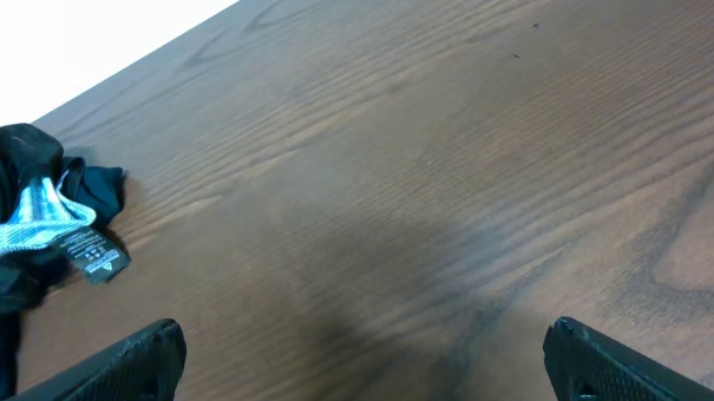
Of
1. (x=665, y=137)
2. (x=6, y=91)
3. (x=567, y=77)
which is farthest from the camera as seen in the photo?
(x=6, y=91)

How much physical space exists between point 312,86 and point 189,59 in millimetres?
220

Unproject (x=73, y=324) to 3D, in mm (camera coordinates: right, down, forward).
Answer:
(-212, 93, 289)

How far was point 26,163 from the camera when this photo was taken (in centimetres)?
32.4

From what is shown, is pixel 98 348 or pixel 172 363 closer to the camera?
pixel 172 363

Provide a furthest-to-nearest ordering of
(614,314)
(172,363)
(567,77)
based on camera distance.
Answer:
(567,77)
(614,314)
(172,363)

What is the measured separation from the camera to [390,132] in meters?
0.292

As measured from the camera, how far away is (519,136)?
0.818 feet

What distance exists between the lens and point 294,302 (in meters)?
0.236

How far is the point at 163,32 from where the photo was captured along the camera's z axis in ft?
1.752

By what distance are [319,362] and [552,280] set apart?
131 mm

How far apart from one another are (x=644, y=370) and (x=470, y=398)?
127 millimetres

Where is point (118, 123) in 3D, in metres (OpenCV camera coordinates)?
(-0.278, -0.090, 0.451)

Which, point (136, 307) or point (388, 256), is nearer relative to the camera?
point (388, 256)

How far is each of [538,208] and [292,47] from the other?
0.315m

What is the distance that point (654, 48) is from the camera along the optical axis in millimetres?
252

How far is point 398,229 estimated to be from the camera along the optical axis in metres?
0.240

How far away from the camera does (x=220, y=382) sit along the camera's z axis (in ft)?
0.729

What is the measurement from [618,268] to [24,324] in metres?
0.416

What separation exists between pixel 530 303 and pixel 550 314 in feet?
0.033

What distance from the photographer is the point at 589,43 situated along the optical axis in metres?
0.275

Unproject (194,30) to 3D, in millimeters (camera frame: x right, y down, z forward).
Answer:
(-225, -236, 535)

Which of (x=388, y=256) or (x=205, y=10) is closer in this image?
(x=388, y=256)
